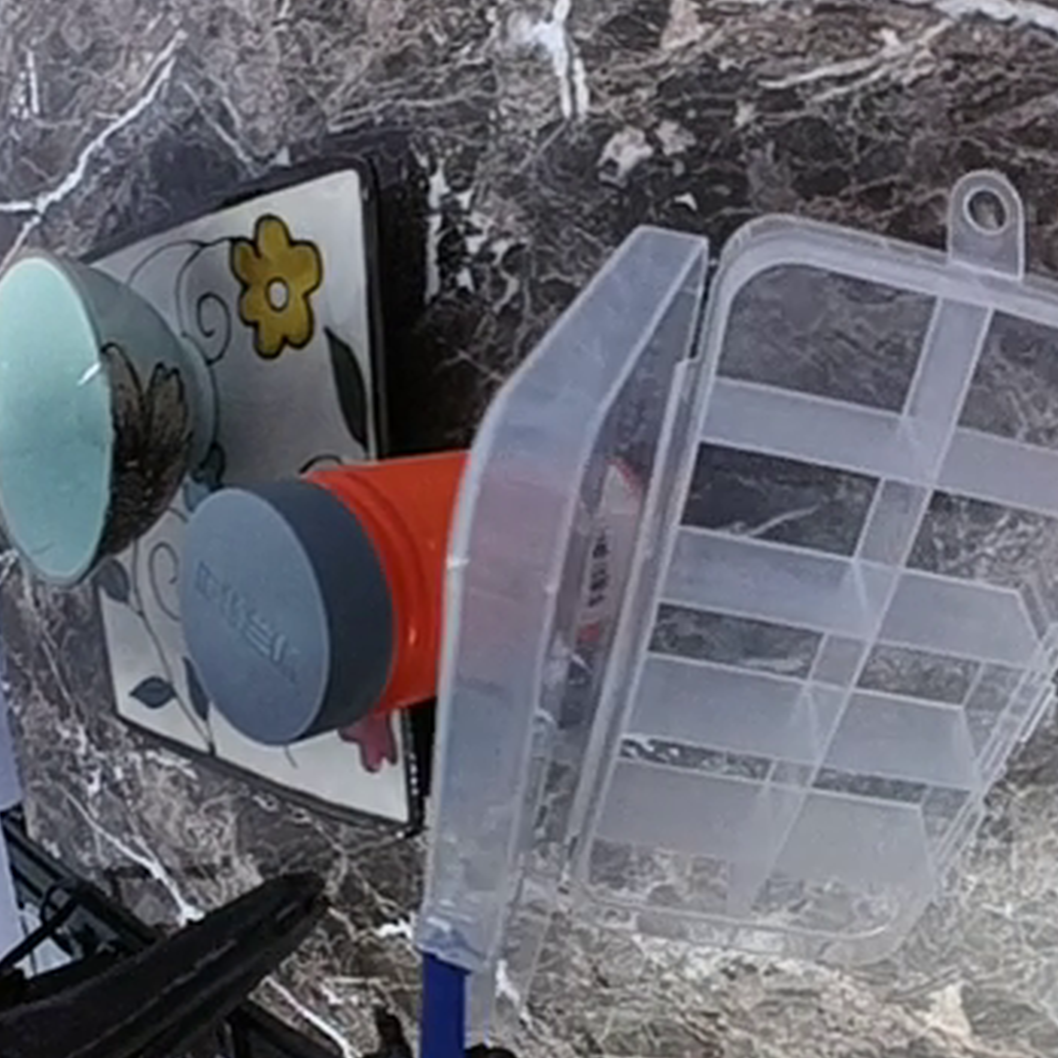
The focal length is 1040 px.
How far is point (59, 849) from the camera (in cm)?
60.8
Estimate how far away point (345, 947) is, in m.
0.390
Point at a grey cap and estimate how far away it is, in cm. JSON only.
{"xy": [287, 600], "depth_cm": 18.8}
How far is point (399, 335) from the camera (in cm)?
31.2
